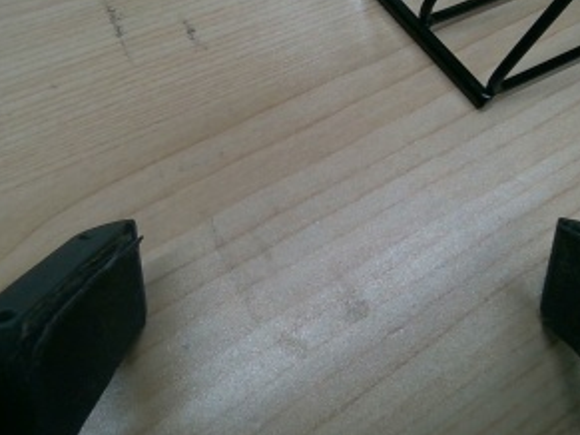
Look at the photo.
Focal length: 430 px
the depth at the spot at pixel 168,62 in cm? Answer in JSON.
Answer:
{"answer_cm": 13.7}
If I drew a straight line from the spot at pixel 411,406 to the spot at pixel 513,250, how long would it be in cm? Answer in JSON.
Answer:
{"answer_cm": 4.6}
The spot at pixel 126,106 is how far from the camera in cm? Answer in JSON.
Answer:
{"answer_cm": 13.0}
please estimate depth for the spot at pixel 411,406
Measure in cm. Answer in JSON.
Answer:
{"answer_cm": 9.2}
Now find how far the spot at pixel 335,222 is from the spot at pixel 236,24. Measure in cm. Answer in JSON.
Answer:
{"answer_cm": 7.9}
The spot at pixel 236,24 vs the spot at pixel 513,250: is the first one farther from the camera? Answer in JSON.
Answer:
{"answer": true}
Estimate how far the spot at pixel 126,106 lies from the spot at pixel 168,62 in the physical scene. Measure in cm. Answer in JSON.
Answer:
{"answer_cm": 2.0}
